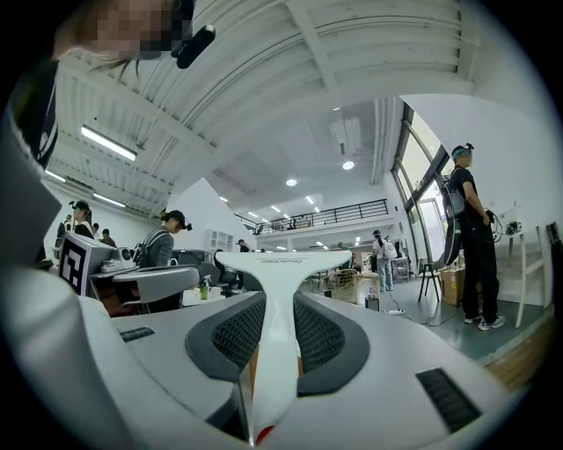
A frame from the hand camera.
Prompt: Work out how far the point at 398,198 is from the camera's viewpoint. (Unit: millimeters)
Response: about 4306 mm

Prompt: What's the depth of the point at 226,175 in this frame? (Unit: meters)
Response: about 6.728 m

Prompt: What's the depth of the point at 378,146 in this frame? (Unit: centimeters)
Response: about 372.9 cm

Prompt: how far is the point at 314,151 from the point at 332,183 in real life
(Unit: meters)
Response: about 2.245 m

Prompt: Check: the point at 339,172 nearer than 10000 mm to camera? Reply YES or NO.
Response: YES

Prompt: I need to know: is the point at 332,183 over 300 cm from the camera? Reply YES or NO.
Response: YES

